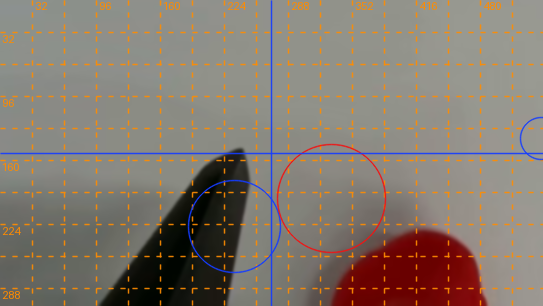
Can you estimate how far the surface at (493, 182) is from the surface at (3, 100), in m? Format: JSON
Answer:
{"value_m": 0.172}
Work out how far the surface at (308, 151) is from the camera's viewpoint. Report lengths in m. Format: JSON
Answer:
{"value_m": 0.190}
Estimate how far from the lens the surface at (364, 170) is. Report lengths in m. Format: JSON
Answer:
{"value_m": 0.185}
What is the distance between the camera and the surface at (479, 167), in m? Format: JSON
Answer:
{"value_m": 0.178}
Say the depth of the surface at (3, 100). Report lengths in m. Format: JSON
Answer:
{"value_m": 0.214}
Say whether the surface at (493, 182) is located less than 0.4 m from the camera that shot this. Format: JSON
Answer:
{"value": true}
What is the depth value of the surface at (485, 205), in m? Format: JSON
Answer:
{"value_m": 0.175}
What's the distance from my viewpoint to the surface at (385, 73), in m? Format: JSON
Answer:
{"value_m": 0.193}
